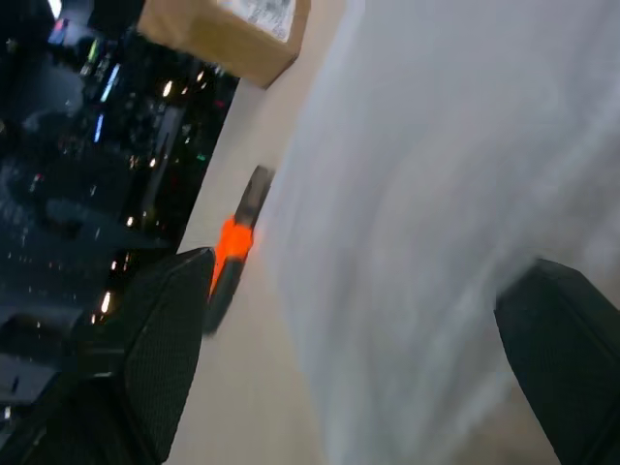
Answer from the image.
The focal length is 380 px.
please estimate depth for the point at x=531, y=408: 8.2 cm
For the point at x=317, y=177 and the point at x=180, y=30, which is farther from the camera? the point at x=180, y=30
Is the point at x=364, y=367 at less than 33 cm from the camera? yes
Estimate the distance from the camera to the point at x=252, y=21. 33.3 cm
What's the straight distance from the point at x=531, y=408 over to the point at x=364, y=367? 6.3 cm
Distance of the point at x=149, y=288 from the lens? 7.0 cm
